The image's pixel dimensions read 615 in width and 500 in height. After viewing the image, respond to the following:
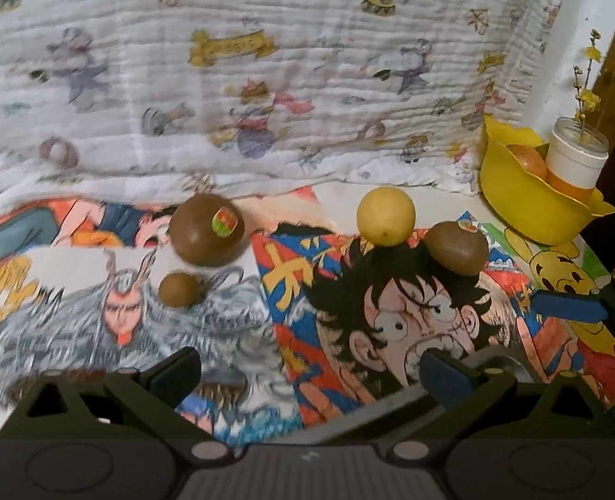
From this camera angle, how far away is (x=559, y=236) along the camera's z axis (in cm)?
35.9

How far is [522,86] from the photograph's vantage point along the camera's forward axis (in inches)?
15.20

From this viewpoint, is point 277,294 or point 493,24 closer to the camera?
point 277,294

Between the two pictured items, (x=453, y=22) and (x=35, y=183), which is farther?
(x=453, y=22)

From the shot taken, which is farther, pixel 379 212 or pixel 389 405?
pixel 379 212

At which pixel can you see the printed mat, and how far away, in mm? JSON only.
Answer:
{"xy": [75, 298], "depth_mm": 212}

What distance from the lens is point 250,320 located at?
240mm

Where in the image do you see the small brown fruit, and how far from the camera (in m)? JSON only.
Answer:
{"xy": [178, 290], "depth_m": 0.226}

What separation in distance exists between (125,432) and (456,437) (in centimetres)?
7.1

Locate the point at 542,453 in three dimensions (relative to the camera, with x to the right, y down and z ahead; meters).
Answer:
(0.045, 0.038, 0.045)

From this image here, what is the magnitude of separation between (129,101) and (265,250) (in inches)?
6.68

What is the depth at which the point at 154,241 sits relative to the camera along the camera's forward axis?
269 millimetres

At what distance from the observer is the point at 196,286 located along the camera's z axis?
0.770 ft

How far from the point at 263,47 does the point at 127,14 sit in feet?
0.375

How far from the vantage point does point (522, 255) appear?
0.371 metres

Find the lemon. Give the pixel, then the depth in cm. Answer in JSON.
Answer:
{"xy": [384, 217], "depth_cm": 29.7}

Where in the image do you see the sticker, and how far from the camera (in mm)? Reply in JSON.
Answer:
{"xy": [225, 222], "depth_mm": 248}

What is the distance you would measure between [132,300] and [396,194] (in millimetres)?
240

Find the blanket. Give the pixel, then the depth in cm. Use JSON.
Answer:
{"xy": [261, 61], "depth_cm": 25.3}

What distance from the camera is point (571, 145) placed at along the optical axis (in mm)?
300

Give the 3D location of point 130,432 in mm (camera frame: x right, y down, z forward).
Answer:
(-38, 38, 59)

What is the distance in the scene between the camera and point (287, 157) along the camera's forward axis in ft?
1.096

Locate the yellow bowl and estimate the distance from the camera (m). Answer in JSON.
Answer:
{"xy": [534, 205], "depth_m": 0.344}
